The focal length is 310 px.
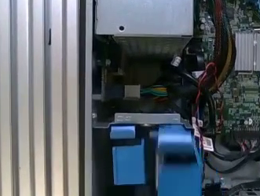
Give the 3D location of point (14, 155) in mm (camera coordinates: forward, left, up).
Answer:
(366, 132, -66)

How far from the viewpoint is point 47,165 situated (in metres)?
0.36

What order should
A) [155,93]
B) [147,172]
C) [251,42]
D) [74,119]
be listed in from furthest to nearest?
1. [74,119]
2. [251,42]
3. [155,93]
4. [147,172]

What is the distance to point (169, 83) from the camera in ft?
1.02

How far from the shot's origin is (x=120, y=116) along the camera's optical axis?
210mm

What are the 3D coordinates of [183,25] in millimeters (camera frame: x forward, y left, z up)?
(197, -34, 46)

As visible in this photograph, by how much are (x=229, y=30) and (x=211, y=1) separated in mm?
30

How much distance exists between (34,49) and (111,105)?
0.548 ft

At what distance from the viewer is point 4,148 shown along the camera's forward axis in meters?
0.37

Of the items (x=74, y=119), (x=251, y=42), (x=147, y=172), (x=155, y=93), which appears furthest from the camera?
(x=74, y=119)

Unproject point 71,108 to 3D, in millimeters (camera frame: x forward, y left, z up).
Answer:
(363, 66, -12)

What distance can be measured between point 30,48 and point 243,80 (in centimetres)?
24.4

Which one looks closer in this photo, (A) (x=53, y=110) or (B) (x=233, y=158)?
(B) (x=233, y=158)

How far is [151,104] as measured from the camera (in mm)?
282

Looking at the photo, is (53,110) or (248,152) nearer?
(248,152)

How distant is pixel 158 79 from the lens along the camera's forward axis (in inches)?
13.26

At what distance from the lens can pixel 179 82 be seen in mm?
302

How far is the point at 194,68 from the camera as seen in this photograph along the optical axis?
0.32 metres

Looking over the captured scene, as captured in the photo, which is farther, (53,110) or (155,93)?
(53,110)

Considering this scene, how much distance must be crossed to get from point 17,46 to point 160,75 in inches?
6.58

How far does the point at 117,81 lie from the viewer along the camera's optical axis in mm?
238

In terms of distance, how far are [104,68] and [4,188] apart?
0.23m

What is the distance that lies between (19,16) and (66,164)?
0.18 m
